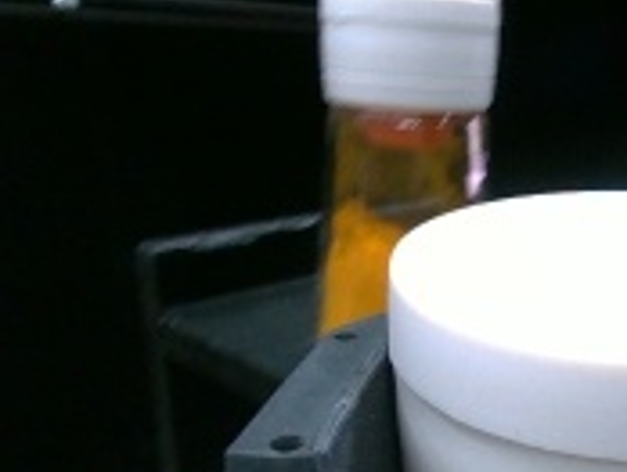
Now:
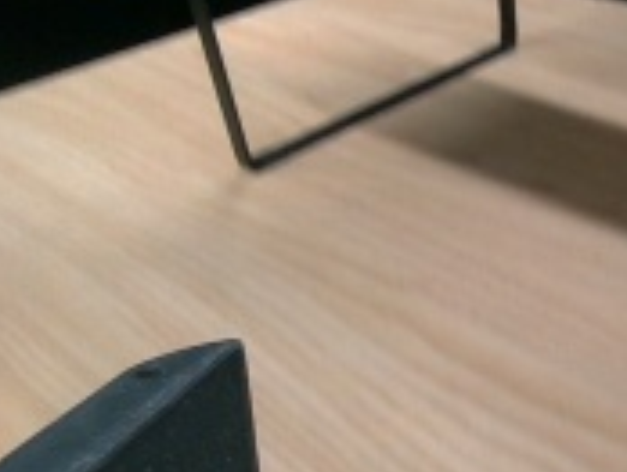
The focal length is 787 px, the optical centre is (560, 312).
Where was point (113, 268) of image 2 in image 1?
out of view
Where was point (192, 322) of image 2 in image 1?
out of view
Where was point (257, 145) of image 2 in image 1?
out of view
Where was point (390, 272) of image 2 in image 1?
out of view
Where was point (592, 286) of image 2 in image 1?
out of view
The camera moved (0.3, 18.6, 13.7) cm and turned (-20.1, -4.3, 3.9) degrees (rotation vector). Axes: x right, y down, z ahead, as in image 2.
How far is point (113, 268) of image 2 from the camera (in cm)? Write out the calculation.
In image 1: out of view, so can't triangulate
Estimated depth ≈ 30.0 cm
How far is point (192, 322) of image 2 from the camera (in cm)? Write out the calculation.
In image 1: out of view, so can't triangulate
Estimated depth ≈ 27.4 cm
